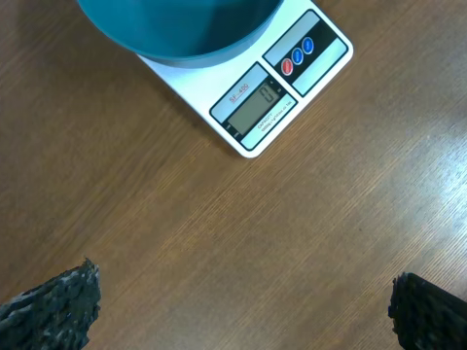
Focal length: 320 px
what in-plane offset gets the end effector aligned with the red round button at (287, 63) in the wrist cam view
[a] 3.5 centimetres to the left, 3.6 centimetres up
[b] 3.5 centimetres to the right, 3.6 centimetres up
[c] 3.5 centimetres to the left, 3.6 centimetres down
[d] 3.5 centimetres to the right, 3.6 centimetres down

b

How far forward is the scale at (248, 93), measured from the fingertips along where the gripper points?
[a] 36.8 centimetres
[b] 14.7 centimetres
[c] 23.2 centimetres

c

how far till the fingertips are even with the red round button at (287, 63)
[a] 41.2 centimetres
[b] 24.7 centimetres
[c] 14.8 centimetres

b

